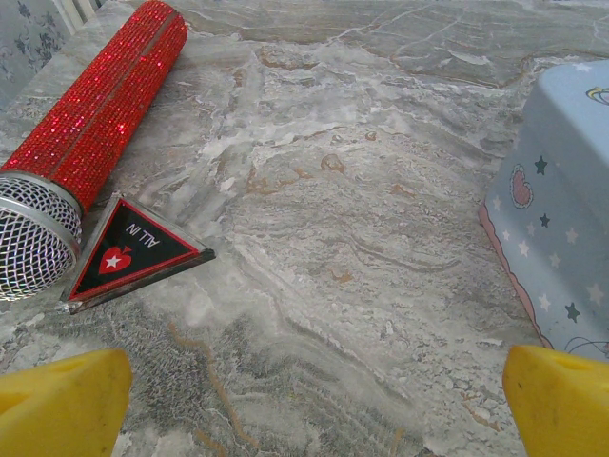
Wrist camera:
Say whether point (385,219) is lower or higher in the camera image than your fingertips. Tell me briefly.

In the camera image, point (385,219) appears higher than the fingertips.

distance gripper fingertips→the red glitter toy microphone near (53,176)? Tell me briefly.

Something like 0.149m.

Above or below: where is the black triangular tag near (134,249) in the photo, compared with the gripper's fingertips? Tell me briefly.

The black triangular tag near (134,249) appears above the gripper's fingertips in the photo.

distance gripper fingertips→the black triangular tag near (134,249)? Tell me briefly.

Something like 0.121m.

